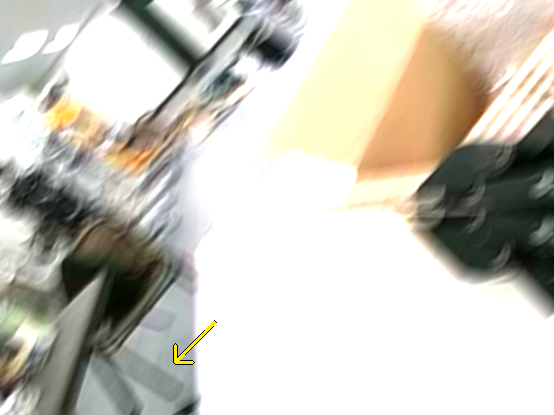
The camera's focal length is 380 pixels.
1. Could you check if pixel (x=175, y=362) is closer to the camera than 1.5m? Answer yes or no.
no
